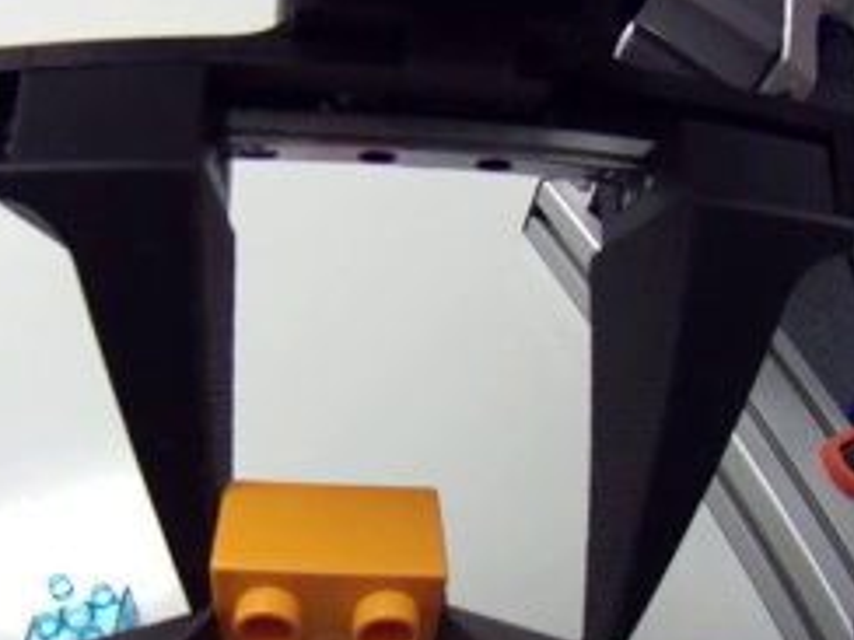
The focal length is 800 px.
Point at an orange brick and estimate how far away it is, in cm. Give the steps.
Position in the image: (330, 575)
Edges: (210, 599), (437, 606)
Span in pixels = sqrt((437 - 210)^2 + (606 - 599)^2) = 227 px
Physical span: about 3.2 cm
Distance from the camera = focal length * physical span / span in pixels = 800 * 3.2 / 227 = 11.3 cm
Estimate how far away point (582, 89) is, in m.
0.110
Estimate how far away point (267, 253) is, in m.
0.403
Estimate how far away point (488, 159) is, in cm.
12.3
